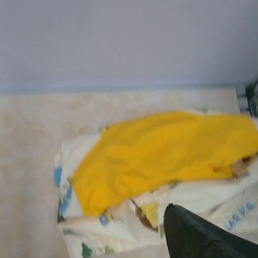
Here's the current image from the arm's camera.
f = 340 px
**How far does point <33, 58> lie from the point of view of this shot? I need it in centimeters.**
approx. 59.9 cm

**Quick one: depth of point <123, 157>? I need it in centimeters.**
approx. 52.5 cm

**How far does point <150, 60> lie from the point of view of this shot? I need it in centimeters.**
approx. 62.1 cm

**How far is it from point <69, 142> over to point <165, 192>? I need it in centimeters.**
approx. 17.5 cm

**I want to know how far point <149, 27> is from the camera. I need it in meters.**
approx. 0.557 m

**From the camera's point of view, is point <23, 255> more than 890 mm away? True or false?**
false

